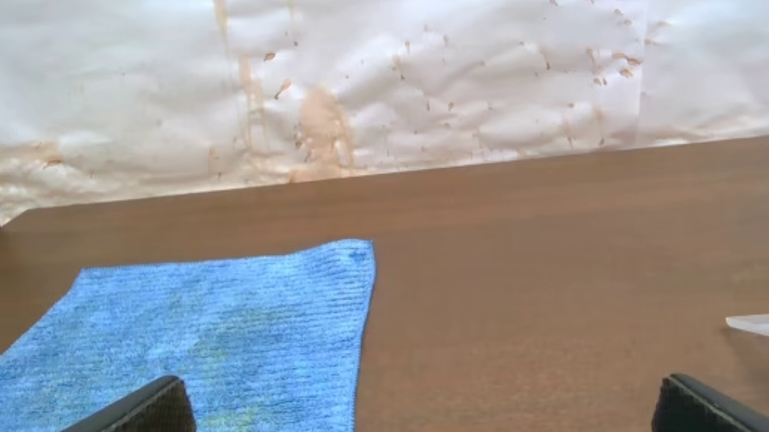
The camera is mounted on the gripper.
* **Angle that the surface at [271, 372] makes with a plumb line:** 90°
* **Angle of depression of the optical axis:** 28°
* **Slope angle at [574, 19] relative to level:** 87°
